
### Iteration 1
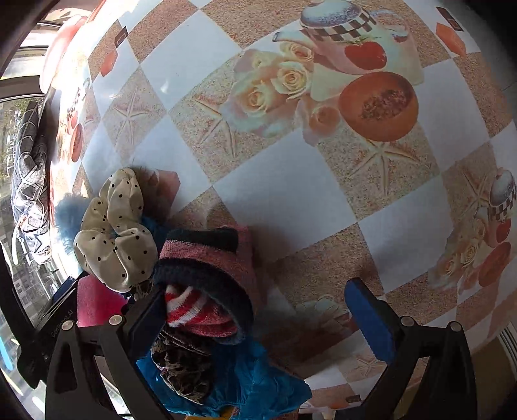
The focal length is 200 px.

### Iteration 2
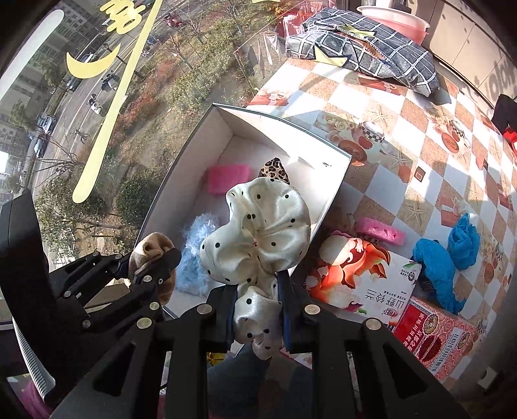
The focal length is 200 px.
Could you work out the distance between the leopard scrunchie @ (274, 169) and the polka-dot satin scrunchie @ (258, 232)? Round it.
Approx. 20 centimeters
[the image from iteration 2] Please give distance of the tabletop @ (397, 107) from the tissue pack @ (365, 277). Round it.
Approx. 33 centimeters
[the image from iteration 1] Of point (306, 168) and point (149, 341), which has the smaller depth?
Point (149, 341)
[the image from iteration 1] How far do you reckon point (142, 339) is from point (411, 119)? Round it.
Approx. 18 centimeters
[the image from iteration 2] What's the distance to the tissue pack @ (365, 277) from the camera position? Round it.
Approx. 21 centimeters
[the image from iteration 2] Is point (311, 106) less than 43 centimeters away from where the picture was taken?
Yes
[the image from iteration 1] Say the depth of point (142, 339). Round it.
Approx. 6 centimeters
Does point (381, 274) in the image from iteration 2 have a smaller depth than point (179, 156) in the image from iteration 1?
No
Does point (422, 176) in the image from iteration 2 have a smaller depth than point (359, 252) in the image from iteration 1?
No
